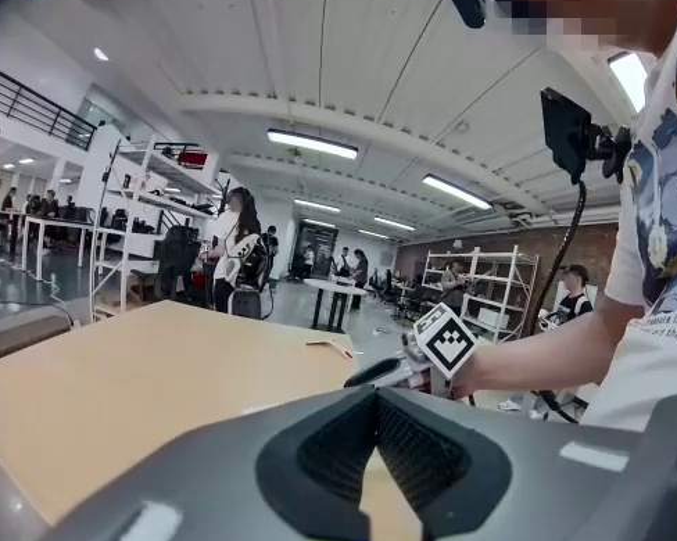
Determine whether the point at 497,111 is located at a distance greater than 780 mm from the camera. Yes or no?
yes
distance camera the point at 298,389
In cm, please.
Looks like 53.2 cm.
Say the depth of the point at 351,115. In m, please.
2.192 m or so.
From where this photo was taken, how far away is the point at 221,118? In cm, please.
About 266.4 cm from the camera.
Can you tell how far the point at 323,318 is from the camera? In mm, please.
The point at 323,318 sits about 3622 mm away.
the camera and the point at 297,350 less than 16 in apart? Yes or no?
no
